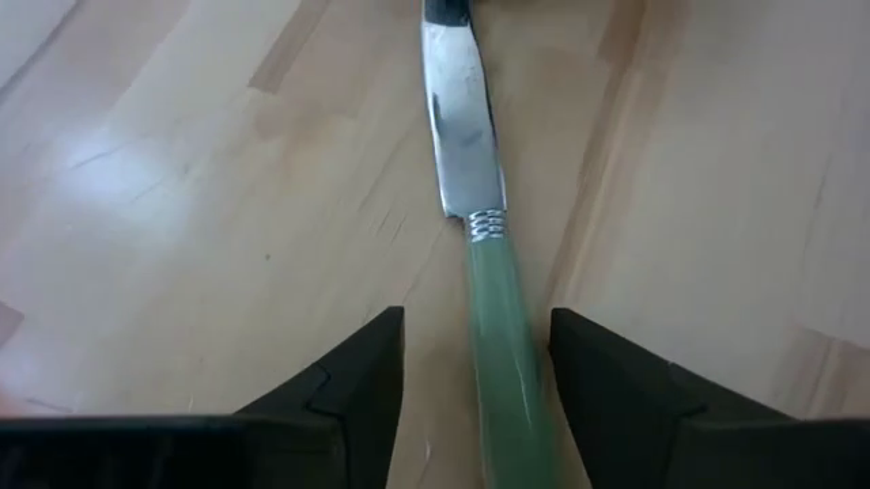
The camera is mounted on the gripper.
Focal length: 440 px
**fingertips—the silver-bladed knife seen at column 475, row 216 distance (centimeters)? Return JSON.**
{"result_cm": 3.1}

